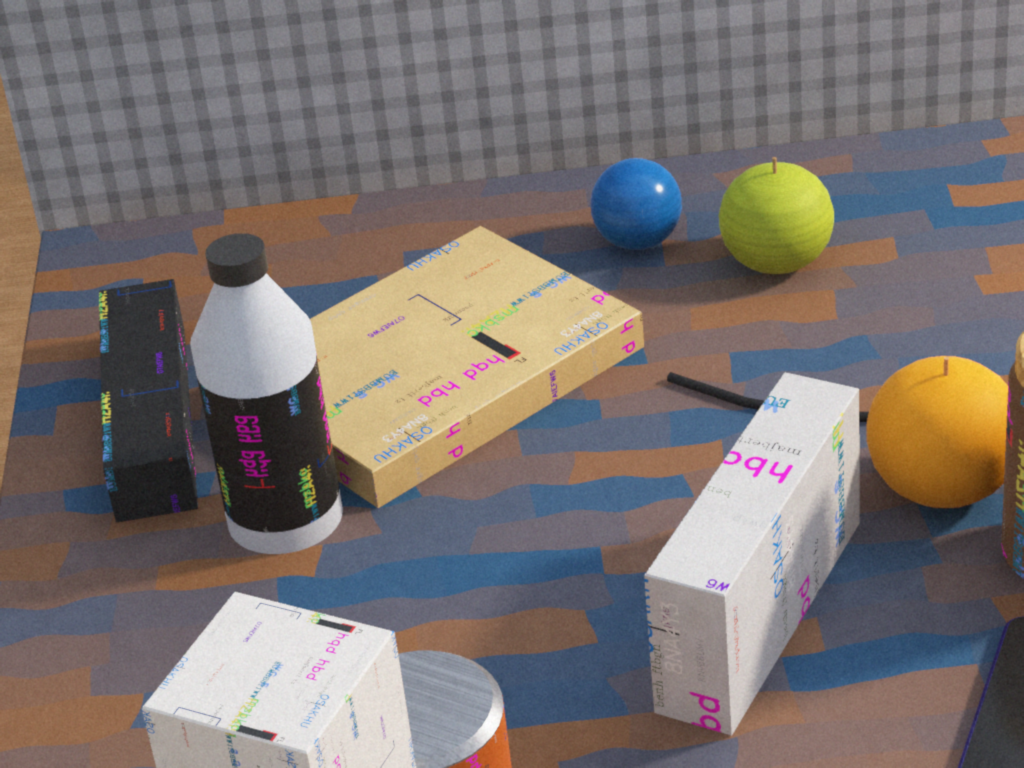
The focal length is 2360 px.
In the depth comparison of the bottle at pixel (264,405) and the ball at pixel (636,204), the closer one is the bottle.
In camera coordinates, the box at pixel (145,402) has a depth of 4 ft.
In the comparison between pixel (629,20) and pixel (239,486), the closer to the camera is pixel (239,486).
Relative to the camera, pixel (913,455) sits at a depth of 4 ft.
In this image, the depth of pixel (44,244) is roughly 5 ft.
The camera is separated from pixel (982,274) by 5 ft.
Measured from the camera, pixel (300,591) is 4 ft away.
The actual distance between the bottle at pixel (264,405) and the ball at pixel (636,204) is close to 1 ft.
